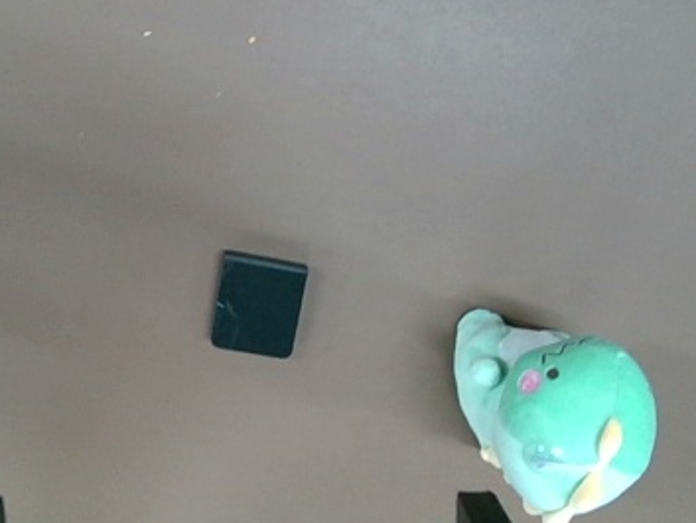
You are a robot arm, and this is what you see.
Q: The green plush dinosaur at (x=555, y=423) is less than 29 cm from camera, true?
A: nope
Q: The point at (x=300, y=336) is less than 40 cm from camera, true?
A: nope
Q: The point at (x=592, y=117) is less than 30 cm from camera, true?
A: nope
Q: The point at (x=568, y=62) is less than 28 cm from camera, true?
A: nope
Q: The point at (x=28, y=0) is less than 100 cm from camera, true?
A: yep
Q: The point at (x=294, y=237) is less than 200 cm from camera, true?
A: yep
